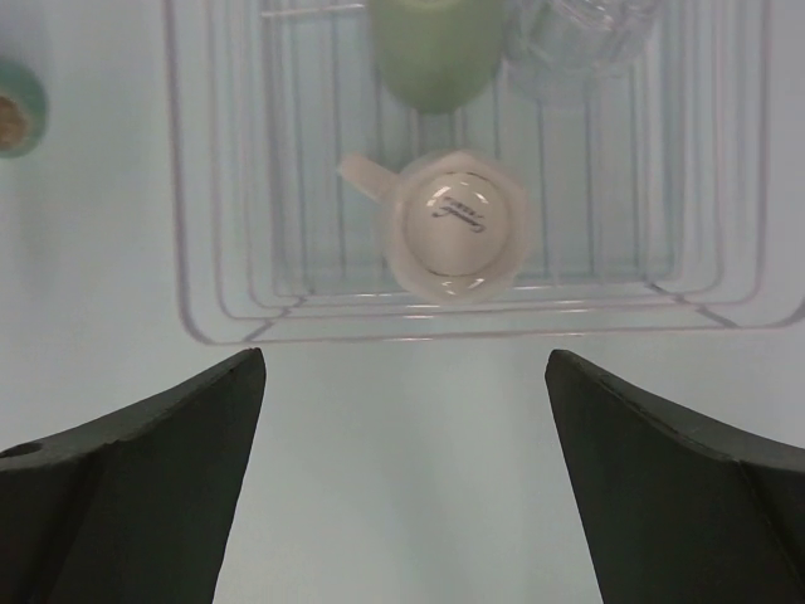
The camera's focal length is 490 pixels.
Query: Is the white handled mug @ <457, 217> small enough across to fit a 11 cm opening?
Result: Yes.
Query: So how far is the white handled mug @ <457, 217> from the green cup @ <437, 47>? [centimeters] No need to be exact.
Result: About 9 cm.
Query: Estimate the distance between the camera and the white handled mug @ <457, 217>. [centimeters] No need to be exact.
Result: About 21 cm.
